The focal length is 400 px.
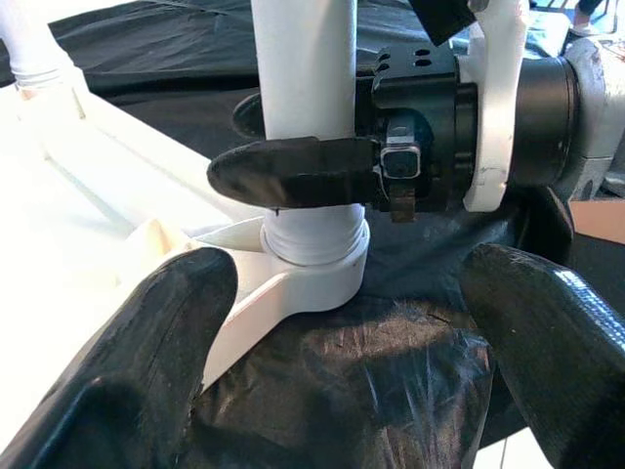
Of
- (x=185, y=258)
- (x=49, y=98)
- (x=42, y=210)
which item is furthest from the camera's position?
(x=49, y=98)

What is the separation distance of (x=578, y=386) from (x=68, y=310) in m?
0.194

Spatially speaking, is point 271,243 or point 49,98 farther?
point 49,98

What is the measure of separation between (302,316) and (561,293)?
0.143 m

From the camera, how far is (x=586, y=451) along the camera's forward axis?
0.203ft

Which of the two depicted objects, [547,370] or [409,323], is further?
[409,323]

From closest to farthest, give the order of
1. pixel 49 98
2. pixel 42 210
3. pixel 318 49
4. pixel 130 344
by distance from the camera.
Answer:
pixel 130 344 < pixel 318 49 < pixel 42 210 < pixel 49 98

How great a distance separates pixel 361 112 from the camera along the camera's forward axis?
0.148 metres

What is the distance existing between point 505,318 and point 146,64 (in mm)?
454

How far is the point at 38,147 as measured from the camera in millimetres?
291

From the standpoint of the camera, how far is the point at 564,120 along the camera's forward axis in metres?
0.126

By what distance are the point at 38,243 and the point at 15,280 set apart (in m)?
0.028

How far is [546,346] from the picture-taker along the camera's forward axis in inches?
2.75

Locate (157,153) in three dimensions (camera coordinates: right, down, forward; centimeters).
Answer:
(-10.6, -5.4, 26.7)

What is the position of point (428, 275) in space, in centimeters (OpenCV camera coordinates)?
(6.1, 2.2, 21.4)

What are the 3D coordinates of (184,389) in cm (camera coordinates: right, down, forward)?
(-2.4, 2.9, 7.3)

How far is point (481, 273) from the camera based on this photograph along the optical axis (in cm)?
9.3

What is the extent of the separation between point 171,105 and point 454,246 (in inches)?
10.79

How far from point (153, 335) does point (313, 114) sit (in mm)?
97

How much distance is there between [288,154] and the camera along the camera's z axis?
13.3 centimetres

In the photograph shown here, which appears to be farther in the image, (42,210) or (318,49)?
(42,210)

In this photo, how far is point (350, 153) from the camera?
13.0 cm

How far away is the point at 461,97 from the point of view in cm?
12.4
